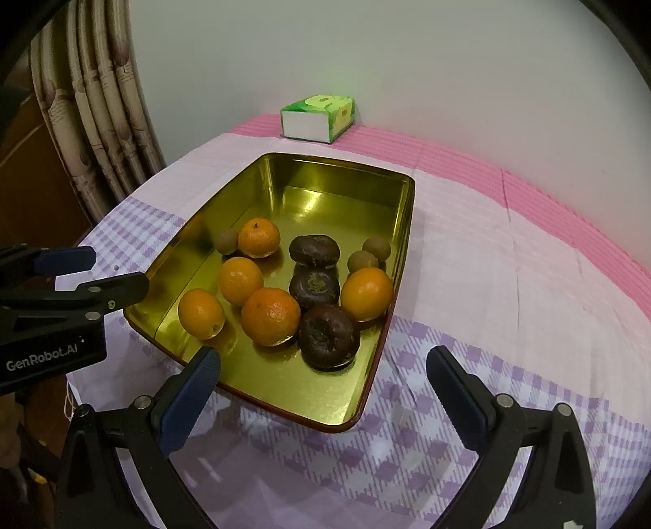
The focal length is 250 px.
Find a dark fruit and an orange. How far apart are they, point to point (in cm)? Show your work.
Dark fruit: pixel (328, 335), depth ~ 15.2 cm
Orange: pixel (269, 315), depth ~ 15.6 cm
Gap across the image ~ 3.9 cm
Depth gap = 15.6 - 15.2 = 0.4 cm
Total distance = sqrt(gap across the image**2 + depth gap**2) = sqrt(3.9**2 + 0.4**2) = 3.9 cm
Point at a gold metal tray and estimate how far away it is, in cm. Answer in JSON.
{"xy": [310, 195], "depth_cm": 28.1}
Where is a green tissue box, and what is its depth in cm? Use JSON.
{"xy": [317, 118], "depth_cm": 35.5}
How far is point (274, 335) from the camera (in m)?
0.157
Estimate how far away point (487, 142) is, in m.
0.341
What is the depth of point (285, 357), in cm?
17.1
